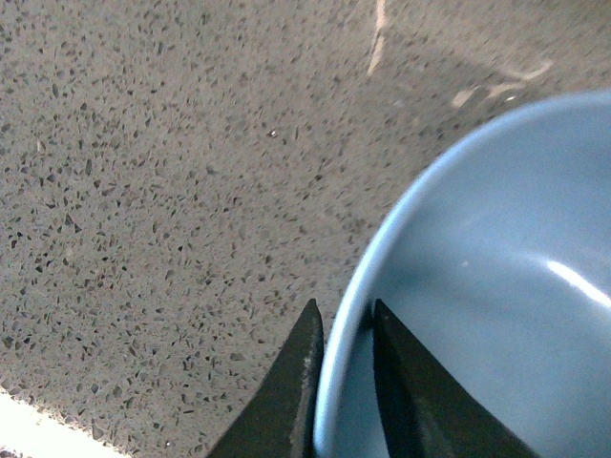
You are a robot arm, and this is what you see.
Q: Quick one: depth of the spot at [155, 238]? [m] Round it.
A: 0.12 metres
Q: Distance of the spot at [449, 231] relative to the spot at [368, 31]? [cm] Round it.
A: 9 centimetres
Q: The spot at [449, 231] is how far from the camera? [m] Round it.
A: 0.11 metres
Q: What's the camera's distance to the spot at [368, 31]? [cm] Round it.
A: 14 centimetres
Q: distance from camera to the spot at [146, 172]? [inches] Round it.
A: 5 inches
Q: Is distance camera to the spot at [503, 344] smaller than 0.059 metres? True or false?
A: false
